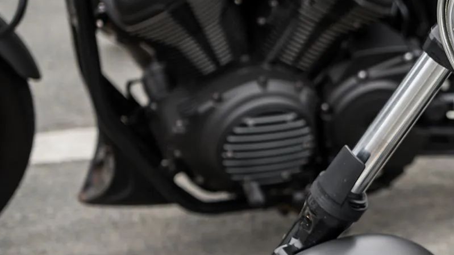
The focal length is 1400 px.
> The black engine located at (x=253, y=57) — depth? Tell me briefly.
About 2.7 m.
